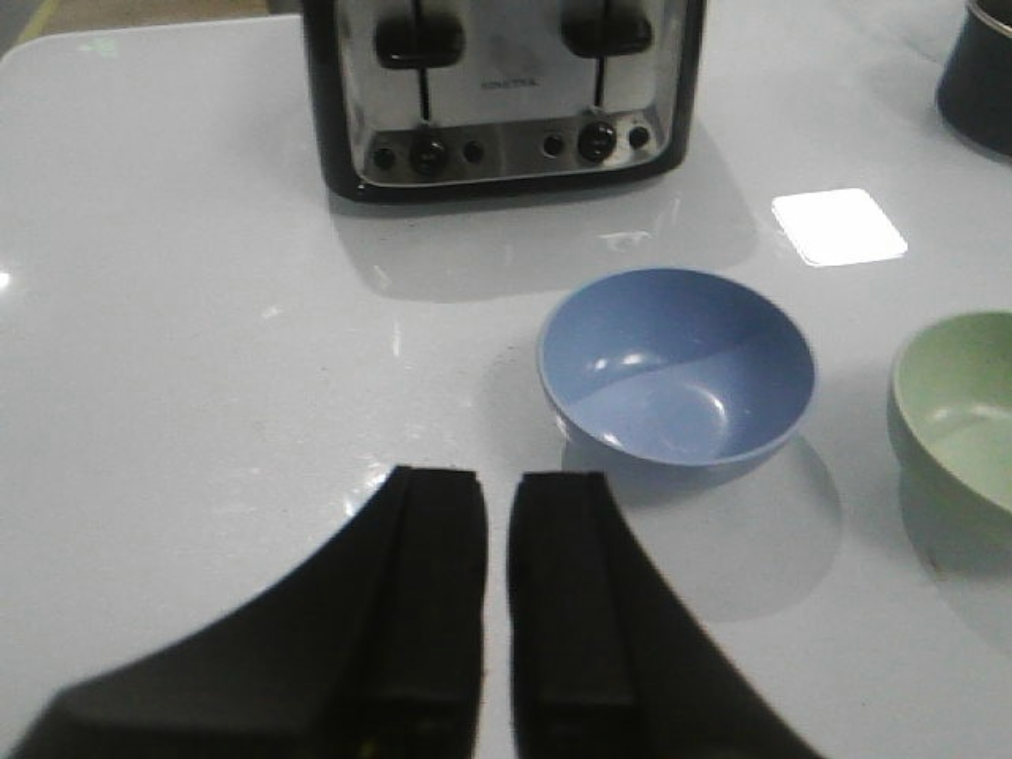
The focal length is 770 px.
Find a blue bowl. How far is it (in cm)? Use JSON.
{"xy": [672, 364], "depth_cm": 43.8}
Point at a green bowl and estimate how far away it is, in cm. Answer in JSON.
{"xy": [951, 391], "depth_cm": 40.7}
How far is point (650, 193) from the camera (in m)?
0.572
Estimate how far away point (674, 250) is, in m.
0.526
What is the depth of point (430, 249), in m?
0.531
